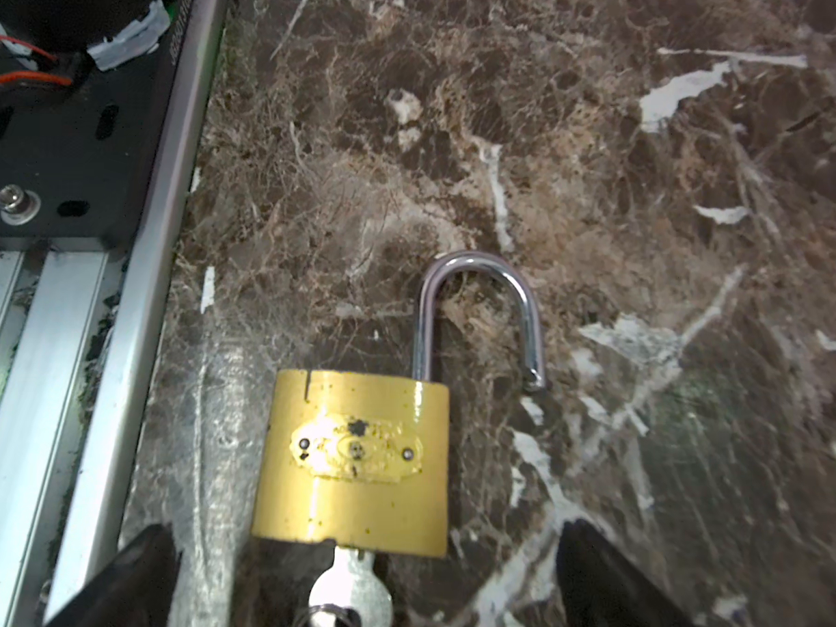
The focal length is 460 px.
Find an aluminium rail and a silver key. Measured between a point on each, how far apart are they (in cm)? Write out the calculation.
Aluminium rail: pixel (109, 370), depth ~ 14.2 cm
Silver key: pixel (350, 606), depth ~ 10.9 cm
Offset in the image plane ~ 8.9 cm
Depth offset = 14.2 - 10.9 = 3.3 cm
Total distance = sqrt(offset in the image plane**2 + depth offset**2) = sqrt(8.9**2 + 3.3**2) = 9.5 cm
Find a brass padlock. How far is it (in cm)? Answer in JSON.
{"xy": [350, 456], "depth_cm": 11.2}
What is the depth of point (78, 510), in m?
0.127
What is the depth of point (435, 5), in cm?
20.1
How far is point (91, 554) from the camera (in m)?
0.122
